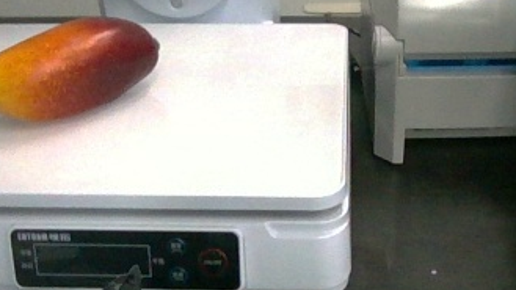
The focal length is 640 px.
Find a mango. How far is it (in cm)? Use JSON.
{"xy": [82, 63], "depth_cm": 40.4}
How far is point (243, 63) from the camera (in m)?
0.510
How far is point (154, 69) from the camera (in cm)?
49.8
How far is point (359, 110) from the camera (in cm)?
61.1
